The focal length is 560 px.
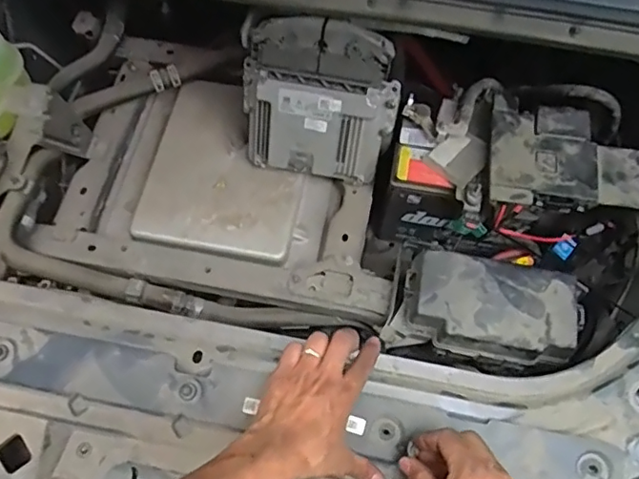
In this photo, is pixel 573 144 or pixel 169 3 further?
pixel 169 3

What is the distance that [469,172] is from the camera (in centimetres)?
70.2

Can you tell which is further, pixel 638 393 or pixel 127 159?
pixel 127 159

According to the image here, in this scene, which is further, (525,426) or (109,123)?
(109,123)

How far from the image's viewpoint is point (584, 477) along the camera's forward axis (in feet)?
1.805

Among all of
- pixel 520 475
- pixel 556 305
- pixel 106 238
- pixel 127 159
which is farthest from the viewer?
pixel 127 159

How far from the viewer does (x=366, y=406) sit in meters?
0.576

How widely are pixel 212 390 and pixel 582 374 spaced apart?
0.390 m

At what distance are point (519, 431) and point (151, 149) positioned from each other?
62.6 cm

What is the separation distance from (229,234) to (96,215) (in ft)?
0.621

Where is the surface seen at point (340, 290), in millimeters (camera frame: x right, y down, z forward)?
(28, 66, 718)

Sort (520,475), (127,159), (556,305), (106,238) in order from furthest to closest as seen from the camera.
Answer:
(127,159) > (106,238) > (556,305) > (520,475)

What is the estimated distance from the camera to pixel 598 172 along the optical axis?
679 millimetres

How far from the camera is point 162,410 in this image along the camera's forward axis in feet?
1.896

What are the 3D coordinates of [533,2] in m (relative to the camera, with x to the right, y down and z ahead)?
(0.243, -0.269, 0.633)

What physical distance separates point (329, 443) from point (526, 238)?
417mm

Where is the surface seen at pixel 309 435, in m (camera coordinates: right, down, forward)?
(-0.009, 0.176, 0.501)

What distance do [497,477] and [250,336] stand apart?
28.9cm

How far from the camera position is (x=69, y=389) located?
58.7 cm

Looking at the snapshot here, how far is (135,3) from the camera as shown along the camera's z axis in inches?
34.11

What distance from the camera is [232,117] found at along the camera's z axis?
82.5 centimetres

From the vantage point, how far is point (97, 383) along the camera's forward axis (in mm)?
589

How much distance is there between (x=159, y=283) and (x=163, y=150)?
211 mm
